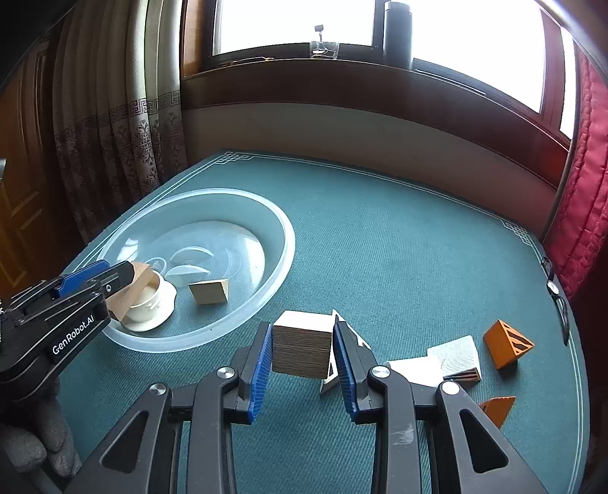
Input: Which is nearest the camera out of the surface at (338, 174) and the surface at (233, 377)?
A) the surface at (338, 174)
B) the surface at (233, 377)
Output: B
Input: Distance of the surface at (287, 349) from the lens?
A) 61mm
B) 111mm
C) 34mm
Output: B
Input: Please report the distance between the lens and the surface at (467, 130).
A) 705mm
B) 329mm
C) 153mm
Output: B
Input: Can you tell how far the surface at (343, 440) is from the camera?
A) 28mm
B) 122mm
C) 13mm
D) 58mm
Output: B
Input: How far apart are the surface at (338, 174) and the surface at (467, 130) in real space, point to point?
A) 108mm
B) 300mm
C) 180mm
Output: B
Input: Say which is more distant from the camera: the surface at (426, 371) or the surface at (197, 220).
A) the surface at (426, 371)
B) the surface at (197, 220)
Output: B
